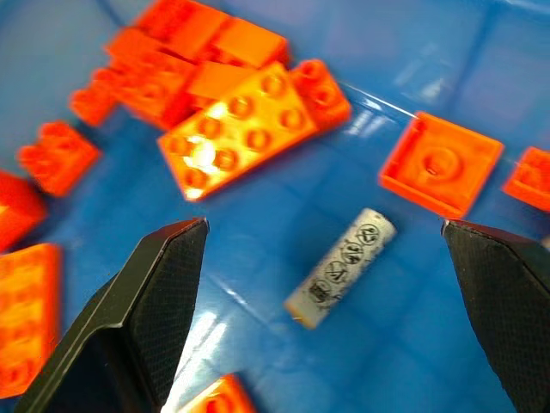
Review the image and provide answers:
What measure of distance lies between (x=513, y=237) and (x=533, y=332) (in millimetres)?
22

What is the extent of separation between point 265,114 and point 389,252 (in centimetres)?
7.1

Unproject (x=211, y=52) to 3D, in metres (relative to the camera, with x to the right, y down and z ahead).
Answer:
(-0.029, -0.074, 0.164)

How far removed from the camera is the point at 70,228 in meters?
0.161

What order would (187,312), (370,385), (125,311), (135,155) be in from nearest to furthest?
(125,311)
(187,312)
(370,385)
(135,155)

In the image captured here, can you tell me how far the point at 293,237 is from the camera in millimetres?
136

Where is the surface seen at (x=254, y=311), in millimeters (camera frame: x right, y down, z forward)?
(-7, 41, 132)

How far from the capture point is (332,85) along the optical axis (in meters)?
0.147

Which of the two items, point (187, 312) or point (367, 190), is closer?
point (187, 312)

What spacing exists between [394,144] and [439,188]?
0.085ft

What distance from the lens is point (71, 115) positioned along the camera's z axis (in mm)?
186

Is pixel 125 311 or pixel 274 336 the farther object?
pixel 274 336

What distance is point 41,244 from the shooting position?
0.500ft

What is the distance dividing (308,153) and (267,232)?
0.038 meters

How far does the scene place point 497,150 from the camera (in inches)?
4.71

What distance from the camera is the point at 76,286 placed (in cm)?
15.0

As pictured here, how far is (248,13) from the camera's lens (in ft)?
0.581

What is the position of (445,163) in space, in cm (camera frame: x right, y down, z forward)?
(6.4, -1.6, 12.5)

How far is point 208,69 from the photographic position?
0.516 ft

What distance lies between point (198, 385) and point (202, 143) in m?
0.094

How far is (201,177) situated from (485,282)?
103 millimetres

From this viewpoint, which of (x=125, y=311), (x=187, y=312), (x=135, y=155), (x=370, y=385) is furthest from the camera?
(x=135, y=155)
